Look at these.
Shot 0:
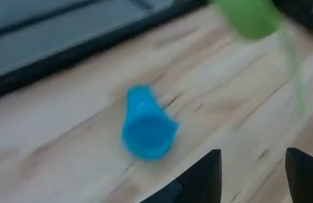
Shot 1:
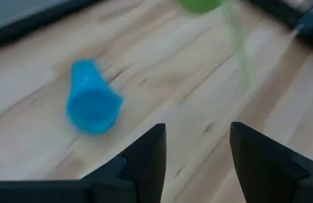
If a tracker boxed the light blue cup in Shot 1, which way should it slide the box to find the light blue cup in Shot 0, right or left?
right

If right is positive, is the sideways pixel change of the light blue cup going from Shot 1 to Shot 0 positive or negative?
positive

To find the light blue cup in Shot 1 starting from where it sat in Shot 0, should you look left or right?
left

